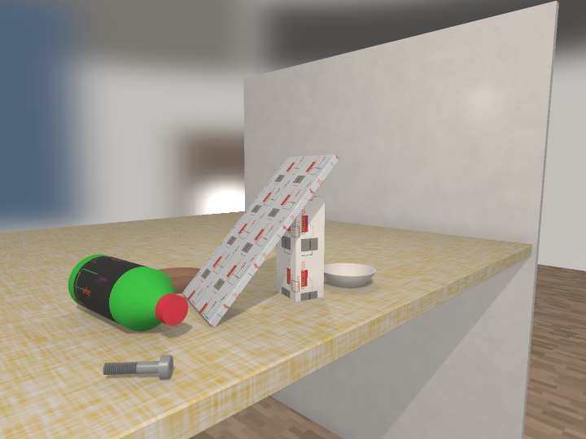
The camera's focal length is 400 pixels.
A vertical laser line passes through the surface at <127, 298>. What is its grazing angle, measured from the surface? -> 17 deg
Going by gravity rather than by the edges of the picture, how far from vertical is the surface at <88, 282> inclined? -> 24 deg
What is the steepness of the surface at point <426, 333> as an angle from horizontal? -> 90 deg
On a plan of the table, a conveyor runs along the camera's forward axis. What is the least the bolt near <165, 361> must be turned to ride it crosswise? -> 4 deg
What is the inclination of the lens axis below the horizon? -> 7 deg
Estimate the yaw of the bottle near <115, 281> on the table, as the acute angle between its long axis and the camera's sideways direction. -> 39 deg
